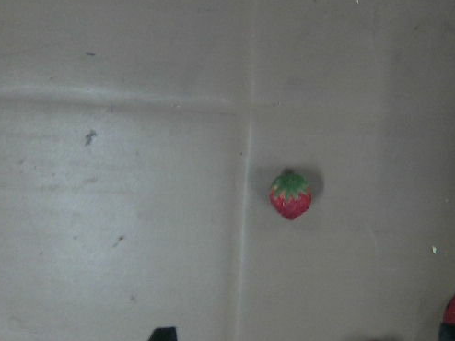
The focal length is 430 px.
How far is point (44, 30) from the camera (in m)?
0.312
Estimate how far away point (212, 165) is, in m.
0.333
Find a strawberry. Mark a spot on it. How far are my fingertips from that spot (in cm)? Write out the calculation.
Where the fingertips would meet: at (306, 337), depth ≈ 16.0 cm
Strawberry: at (291, 196), depth ≈ 31.4 cm
Ahead = object depth - fingertip depth = 31.4 - 16.0 = 15.4 cm
Right of the fingertips ≈ 0.0 cm
Down from the fingertips ≈ -4.6 cm
Distance = √(ahead² + right² + down²) = √(15.4² + 0.0² + (-4.6)²) = 16.1 cm
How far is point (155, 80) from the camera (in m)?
0.320
